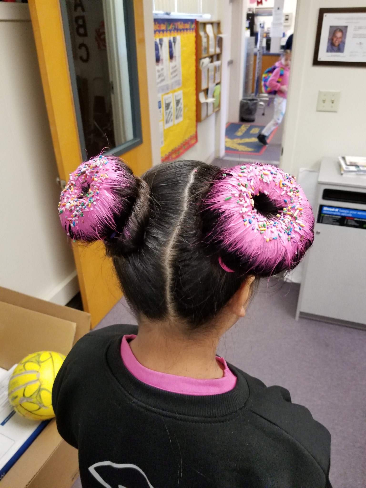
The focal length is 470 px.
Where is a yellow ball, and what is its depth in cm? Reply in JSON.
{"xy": [34, 384], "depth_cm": 92.7}
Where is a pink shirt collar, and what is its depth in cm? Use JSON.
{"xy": [174, 379], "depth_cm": 63.1}
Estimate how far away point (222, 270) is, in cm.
62.9
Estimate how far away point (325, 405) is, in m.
1.167
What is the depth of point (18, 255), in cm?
124.4
